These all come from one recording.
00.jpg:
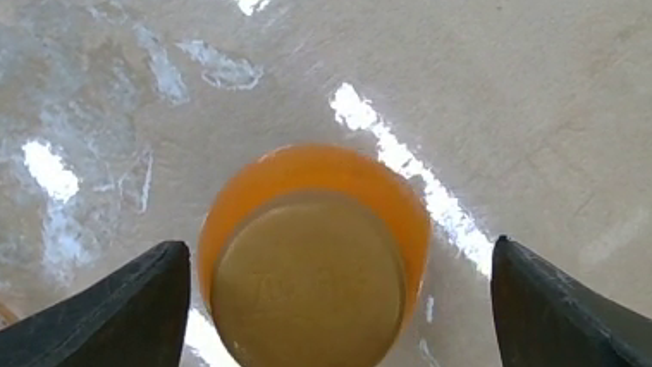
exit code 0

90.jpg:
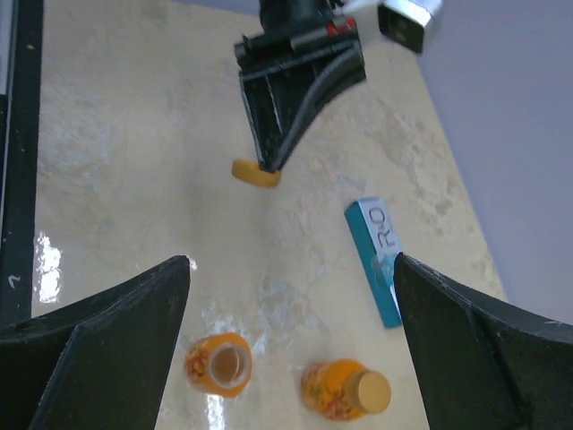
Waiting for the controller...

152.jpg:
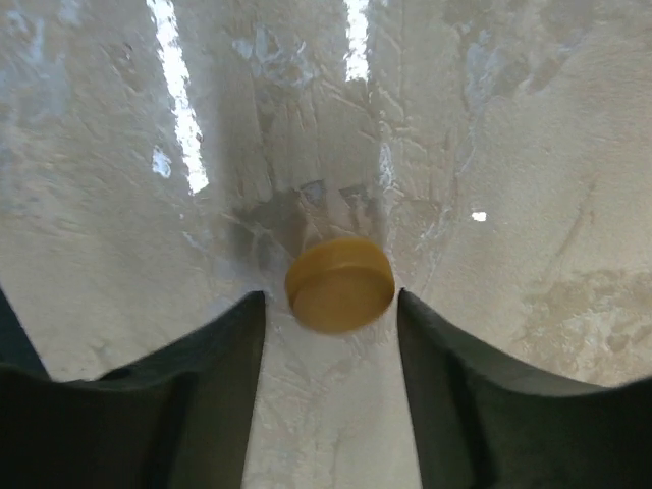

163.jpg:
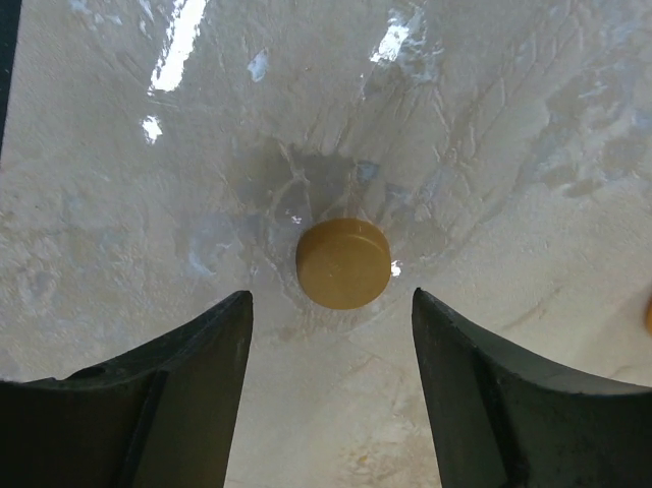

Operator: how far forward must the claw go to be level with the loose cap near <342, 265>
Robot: 1.9 centimeters
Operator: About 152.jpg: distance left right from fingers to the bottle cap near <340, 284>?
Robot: right 0.4 centimeters
